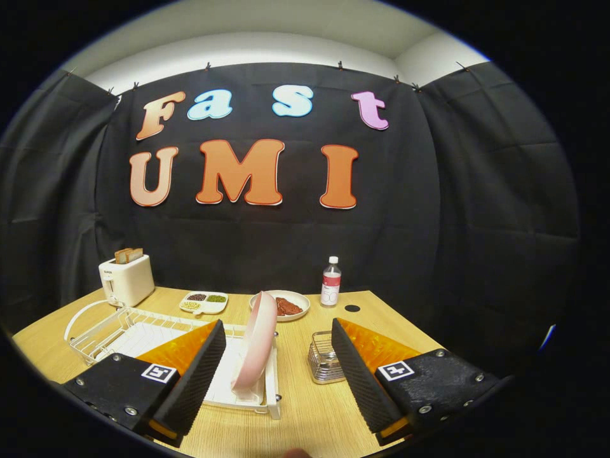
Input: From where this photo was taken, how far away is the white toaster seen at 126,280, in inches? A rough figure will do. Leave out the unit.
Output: 17
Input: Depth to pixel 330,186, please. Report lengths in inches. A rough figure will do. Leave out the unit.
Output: 32
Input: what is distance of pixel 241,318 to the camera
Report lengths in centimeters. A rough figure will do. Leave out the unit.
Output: 53
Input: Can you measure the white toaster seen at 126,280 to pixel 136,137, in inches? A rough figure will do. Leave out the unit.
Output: 32
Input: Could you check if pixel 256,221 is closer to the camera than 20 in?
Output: nope
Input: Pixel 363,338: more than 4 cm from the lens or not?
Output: yep
